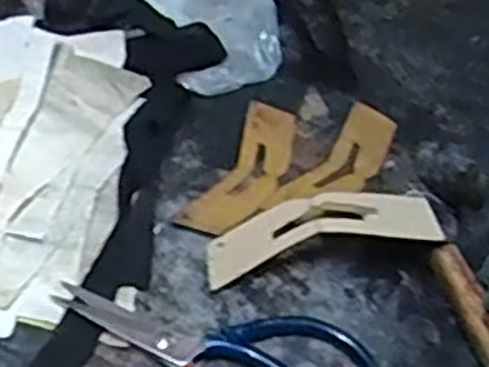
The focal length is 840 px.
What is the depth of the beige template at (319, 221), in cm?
52.2
